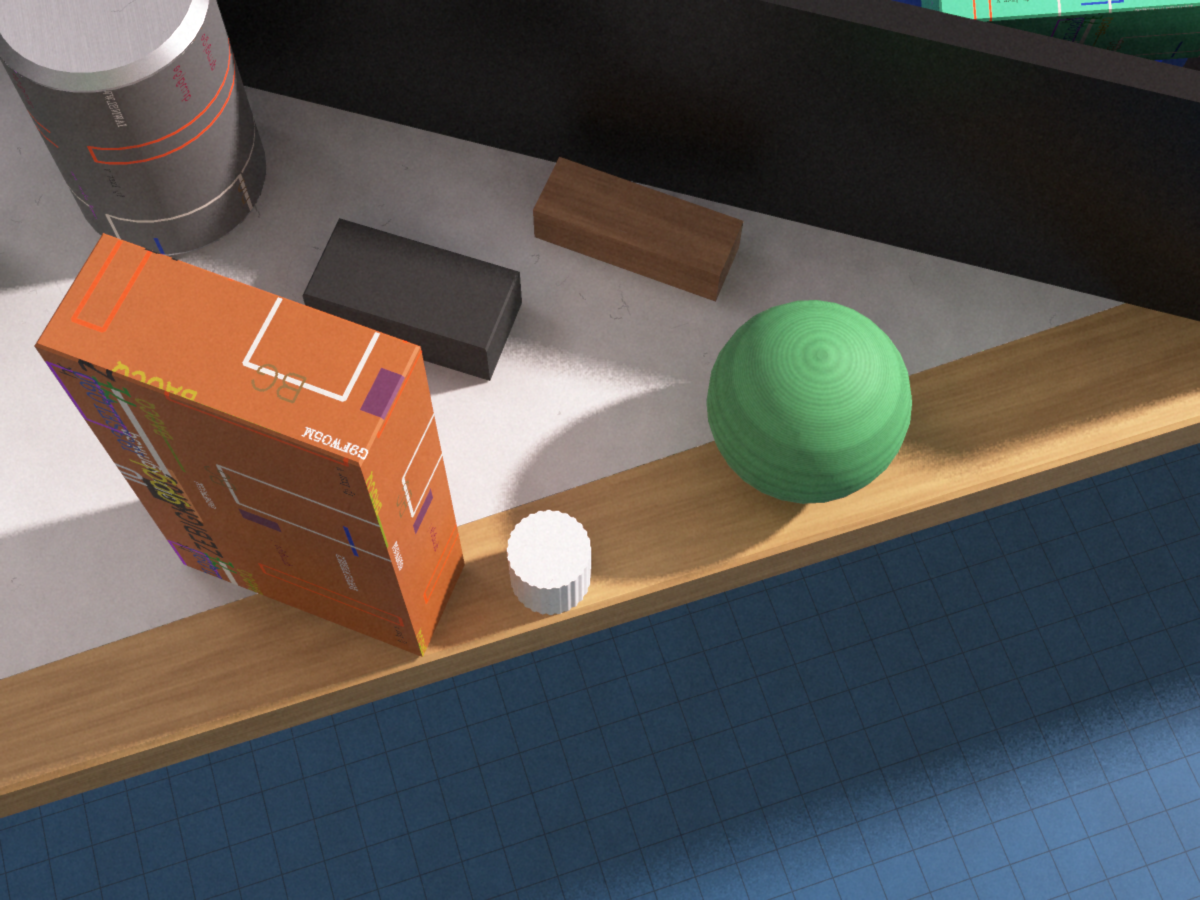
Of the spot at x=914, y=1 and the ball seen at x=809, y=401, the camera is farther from the spot at x=914, y=1.
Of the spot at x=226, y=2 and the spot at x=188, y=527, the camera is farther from the spot at x=226, y=2.
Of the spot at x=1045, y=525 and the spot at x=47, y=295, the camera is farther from the spot at x=1045, y=525.
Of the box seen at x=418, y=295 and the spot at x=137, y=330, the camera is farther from the box seen at x=418, y=295.
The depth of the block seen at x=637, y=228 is 0.587 m.
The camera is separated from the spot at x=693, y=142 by 0.584 m.
